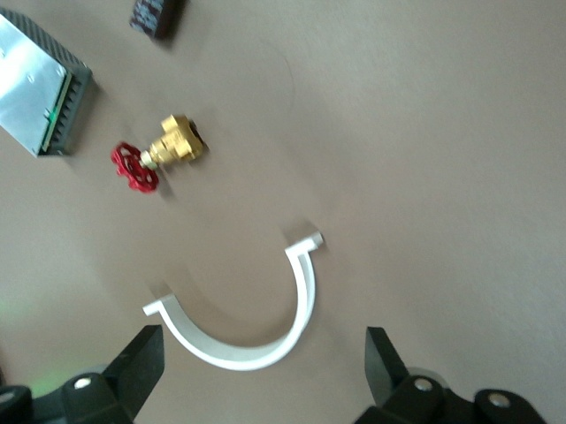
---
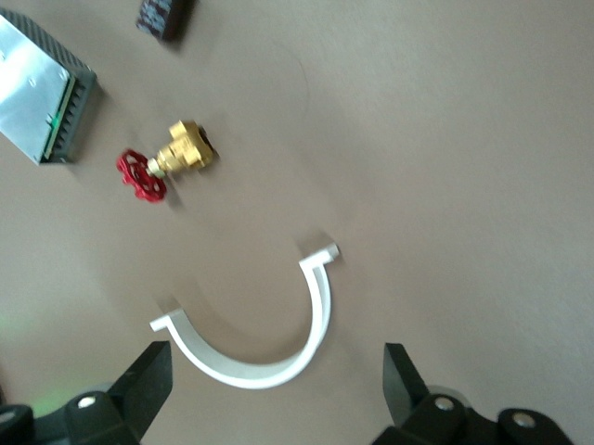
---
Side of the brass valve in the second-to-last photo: left.
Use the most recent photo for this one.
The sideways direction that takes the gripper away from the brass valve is right.
